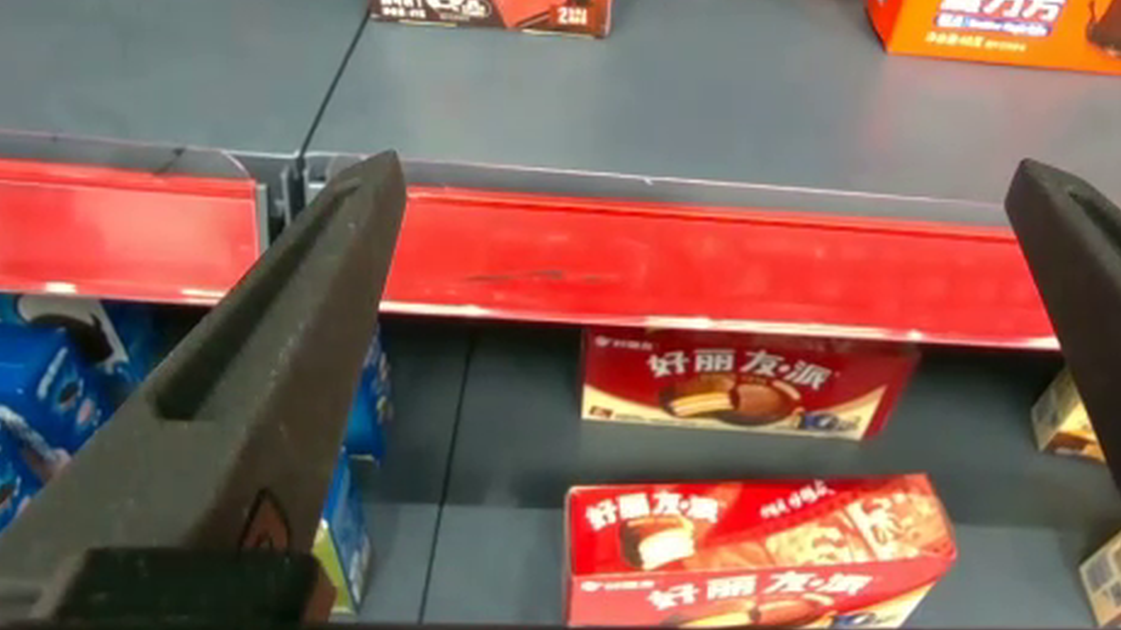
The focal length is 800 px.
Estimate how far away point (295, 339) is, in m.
0.085
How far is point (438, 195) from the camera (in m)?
0.246
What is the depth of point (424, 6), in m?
0.300
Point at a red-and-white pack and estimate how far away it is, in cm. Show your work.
Position in the image: (791, 555)
Endpoints: (570, 560), (954, 549)
Span in pixels = √((954 - 570)² + (560 - 549)²) = 384 px
Actual span ≈ 23.4 cm
Distance = focal length · actual span / span in pixels = 800 · 23.4 / 384 = 48.8 cm
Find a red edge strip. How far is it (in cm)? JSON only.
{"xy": [516, 256], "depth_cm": 25.3}
